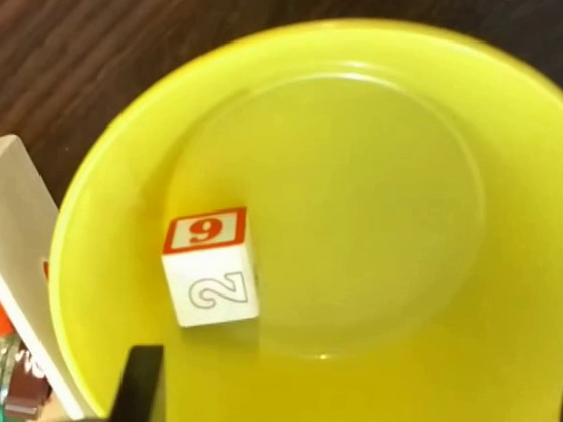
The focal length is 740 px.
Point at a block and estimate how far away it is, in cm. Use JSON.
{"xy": [211, 276], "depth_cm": 25.5}
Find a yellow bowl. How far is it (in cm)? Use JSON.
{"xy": [417, 168], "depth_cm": 26.4}
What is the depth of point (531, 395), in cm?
25.2
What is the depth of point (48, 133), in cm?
26.9
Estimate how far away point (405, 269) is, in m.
0.288
